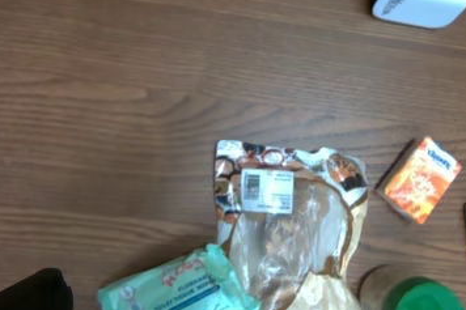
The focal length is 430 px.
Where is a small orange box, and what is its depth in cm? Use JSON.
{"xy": [412, 186], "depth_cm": 41.7}
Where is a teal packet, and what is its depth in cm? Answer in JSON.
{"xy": [183, 296], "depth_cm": 36.3}
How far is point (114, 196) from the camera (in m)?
0.395
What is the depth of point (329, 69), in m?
0.446
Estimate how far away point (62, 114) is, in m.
0.395
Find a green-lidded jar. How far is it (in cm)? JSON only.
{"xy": [412, 309], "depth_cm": 34.7}
